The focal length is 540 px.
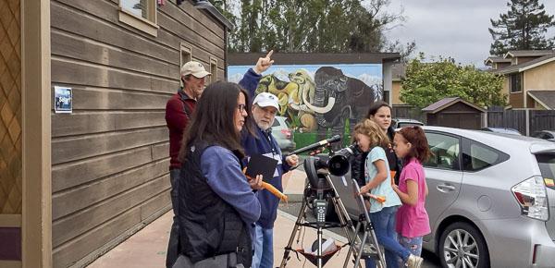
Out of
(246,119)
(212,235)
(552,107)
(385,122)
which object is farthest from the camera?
(552,107)

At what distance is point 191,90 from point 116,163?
1.68 meters

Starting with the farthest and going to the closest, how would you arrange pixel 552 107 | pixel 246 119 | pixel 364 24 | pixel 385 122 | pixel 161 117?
pixel 364 24 > pixel 552 107 > pixel 161 117 > pixel 385 122 > pixel 246 119

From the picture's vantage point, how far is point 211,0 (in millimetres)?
40062

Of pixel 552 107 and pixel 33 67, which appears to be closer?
pixel 33 67

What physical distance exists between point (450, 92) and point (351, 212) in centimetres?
3221

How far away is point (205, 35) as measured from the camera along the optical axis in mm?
10781

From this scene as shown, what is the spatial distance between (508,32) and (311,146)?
7509 centimetres

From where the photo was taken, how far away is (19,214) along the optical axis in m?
4.27

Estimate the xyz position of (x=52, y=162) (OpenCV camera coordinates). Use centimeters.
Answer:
(-185, 23, 445)

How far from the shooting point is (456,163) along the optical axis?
5.89m

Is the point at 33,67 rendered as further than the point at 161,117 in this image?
No

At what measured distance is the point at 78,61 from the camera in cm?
498

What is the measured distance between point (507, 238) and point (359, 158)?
1.60m

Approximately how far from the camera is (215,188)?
263 centimetres

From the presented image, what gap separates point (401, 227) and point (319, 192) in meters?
0.95

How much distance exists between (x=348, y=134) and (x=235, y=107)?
22.8 meters

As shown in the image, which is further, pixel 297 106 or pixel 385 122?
pixel 297 106

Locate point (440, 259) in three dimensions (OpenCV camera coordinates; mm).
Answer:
(1776, 1364, 5883)

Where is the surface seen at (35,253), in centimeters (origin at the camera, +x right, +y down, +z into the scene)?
(-191, 94, 426)

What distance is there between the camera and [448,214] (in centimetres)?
571

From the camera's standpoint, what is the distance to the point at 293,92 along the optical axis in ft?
87.6

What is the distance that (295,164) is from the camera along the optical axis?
162 inches
